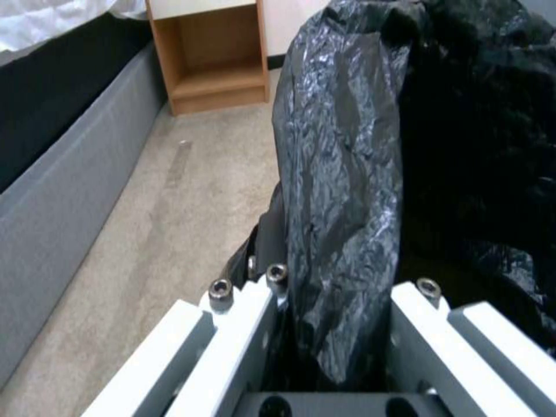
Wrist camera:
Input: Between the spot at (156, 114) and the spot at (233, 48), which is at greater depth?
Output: the spot at (233, 48)
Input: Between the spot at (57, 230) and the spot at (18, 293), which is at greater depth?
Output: the spot at (57, 230)
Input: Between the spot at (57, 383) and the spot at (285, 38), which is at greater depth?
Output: the spot at (285, 38)
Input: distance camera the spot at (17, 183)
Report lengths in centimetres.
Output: 53.2 cm
